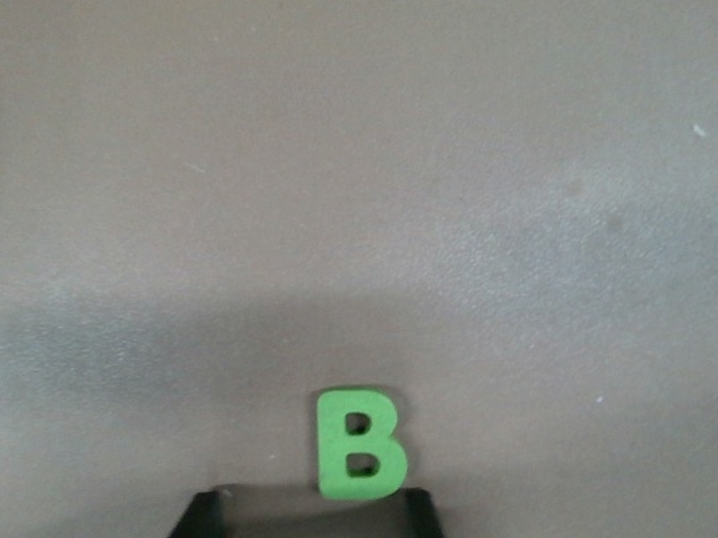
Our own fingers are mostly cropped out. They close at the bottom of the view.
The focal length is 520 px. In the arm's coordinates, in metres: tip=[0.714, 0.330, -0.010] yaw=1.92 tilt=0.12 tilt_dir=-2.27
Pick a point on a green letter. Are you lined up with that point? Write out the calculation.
Green letter: pixel (345, 442)
Going straight down, the gripper lands at: (312, 514)
Gap right in the image ≈ 0.011 m
Gap up in the image ≈ 0.026 m
Image right, in the arm's axes = (cos(yaw), sin(yaw)) = (cos(1.92), sin(1.92)) = (-0.342, 0.940)
Image up, in the arm's axes = (-sin(yaw), cos(yaw)) = (-0.940, -0.342)
Move = gap right × image right + gap up × image up = 0.011 × (-0.342, 0.940) + 0.026 × (-0.940, -0.342) = (-0.028, 0.001) m
Target = tip + move = (0.714, 0.330) + (-0.028, 0.001) = (0.686, 0.331) m
Distance to move = √((-0.028)² + 0.001²) = 0.028 m
Lined up (within 0.02 m)? 0.028 ≥ 0.02, so no
